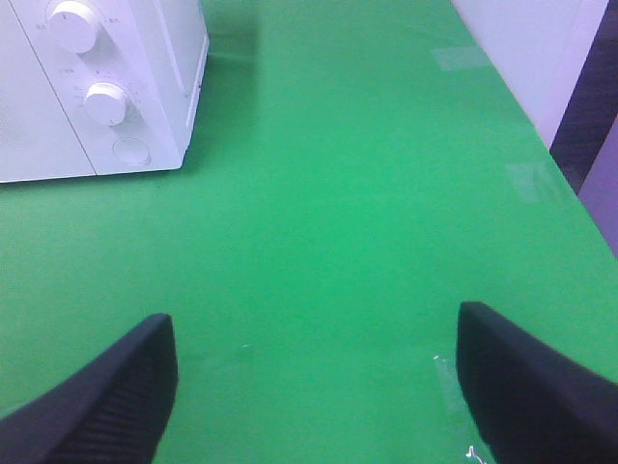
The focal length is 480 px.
To point right at the microwave near (98, 92), I need to shift 7.3 inches left and 1.0 inches up.
To be level with the microwave near (98, 92), the gripper must still advance 13.8 inches.
